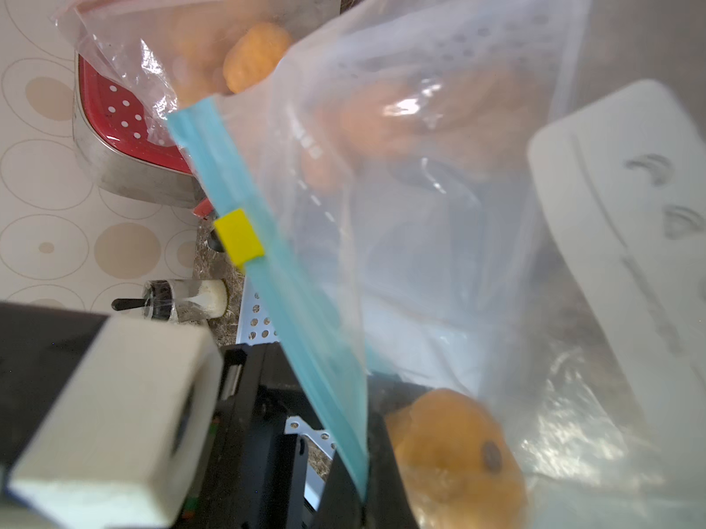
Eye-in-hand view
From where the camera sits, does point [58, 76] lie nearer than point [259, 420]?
nope

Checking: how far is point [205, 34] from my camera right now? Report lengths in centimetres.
27 cm

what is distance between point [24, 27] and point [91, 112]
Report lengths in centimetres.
28 cm

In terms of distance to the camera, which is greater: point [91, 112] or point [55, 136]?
point [55, 136]

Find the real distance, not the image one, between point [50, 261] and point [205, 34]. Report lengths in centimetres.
49 cm

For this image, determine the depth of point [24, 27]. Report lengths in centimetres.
45 cm

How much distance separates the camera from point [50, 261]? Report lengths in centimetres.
52 cm

